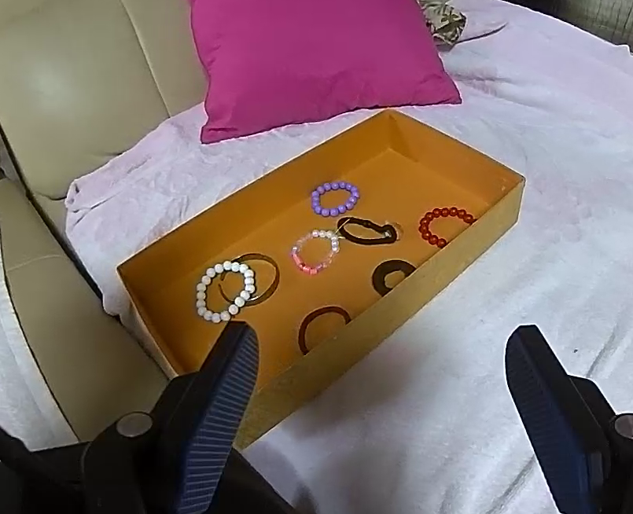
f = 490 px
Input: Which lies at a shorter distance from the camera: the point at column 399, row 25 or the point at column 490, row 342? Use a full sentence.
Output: Comparing the point at column 399, row 25 and the point at column 490, row 342, the smaller distance from the camera belongs to the point at column 490, row 342.
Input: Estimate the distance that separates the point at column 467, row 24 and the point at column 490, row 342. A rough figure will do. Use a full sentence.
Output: The Euclidean distance from the point at column 467, row 24 to the point at column 490, row 342 measures 61 centimeters.
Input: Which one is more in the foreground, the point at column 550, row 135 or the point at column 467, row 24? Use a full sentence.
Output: The nearer to the camera, of the point at column 550, row 135 and the point at column 467, row 24, is the point at column 550, row 135.
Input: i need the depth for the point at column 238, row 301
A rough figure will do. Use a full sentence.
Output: Measured from the camera, the point at column 238, row 301 is 45 centimeters away.
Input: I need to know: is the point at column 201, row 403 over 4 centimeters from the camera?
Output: yes
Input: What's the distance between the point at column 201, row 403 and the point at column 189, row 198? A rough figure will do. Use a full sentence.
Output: The point at column 189, row 198 lies at a distance from the point at column 201, row 403 of about 51 centimeters.
